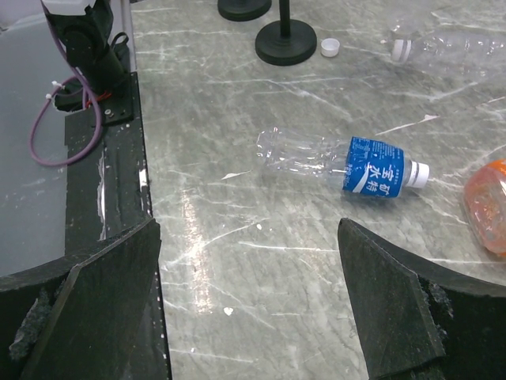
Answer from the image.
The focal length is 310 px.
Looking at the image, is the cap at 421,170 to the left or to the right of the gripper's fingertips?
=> right
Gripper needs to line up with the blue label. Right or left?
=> right
